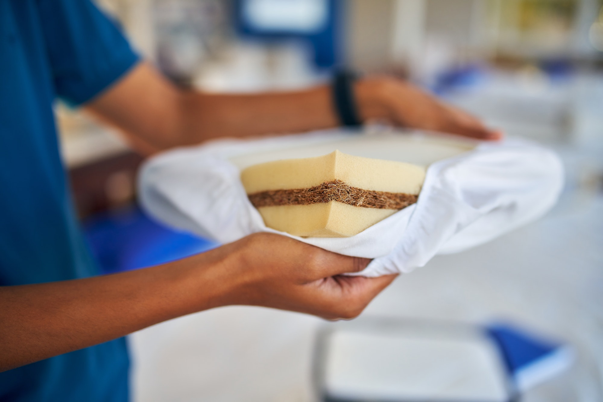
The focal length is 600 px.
(1) Check which is bigger: the cut-away mattress cross-section or the black wristband. Tell me briefly.
Solution: Looks like the cut-away mattress cross-section.
(2) Judging by the image, how wide do you think the black wristband is? Measure in inches. A rough figure will do. Tell me briefly.
Solution: I'd put it at 1in.
